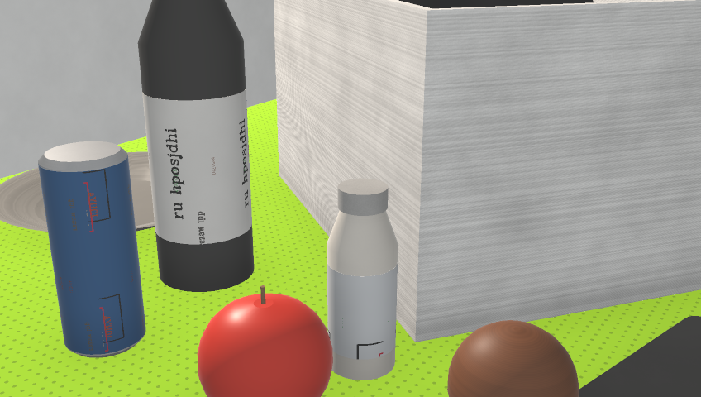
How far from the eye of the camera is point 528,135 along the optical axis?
0.49 metres

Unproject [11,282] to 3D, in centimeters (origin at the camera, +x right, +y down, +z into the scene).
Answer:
(-26.8, 6.6, 59.7)

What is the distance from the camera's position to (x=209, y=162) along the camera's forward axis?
54.9 cm

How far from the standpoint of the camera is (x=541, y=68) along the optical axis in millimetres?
475

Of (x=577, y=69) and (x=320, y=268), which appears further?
(x=320, y=268)

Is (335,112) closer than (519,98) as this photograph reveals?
No

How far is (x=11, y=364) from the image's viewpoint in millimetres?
487

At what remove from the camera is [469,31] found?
0.45 m

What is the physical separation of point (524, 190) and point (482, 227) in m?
0.04

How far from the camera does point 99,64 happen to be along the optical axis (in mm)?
988

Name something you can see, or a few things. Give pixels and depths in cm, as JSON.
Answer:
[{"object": "can", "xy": [93, 246], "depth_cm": 46.4}]

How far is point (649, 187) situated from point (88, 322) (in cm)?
39.2

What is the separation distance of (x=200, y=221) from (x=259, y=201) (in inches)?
8.28

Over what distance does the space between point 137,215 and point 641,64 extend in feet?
1.53

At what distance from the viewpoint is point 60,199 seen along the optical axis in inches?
17.84

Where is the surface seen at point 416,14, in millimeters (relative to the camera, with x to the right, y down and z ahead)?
(39, -110, 453)

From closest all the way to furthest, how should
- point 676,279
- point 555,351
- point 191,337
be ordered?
point 555,351 < point 191,337 < point 676,279

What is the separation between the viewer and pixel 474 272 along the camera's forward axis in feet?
1.67
